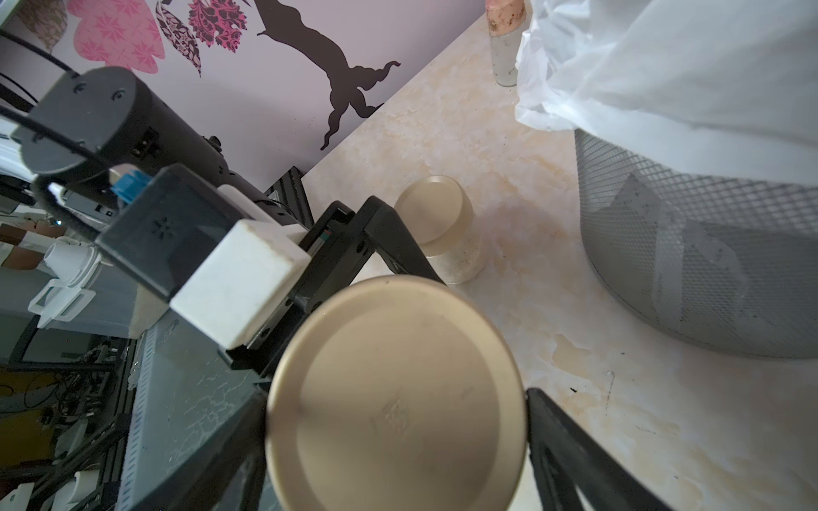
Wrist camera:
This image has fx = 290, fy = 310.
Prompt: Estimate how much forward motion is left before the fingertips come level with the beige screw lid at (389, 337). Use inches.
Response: 0.3 in

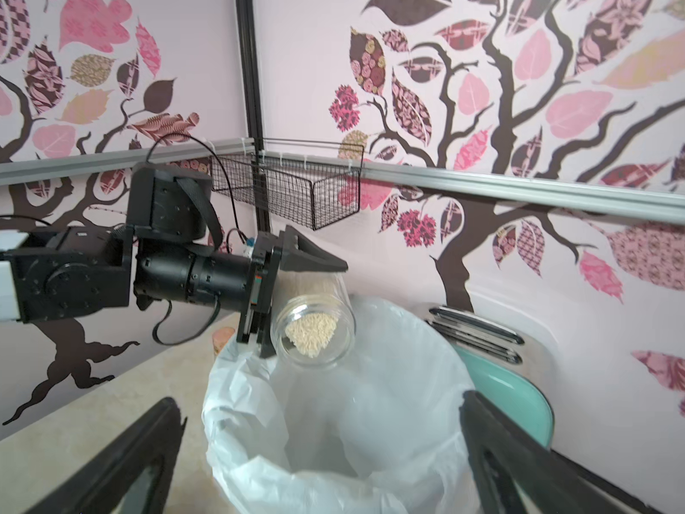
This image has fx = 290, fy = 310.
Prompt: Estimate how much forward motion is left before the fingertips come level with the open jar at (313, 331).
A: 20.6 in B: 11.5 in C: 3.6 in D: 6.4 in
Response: D

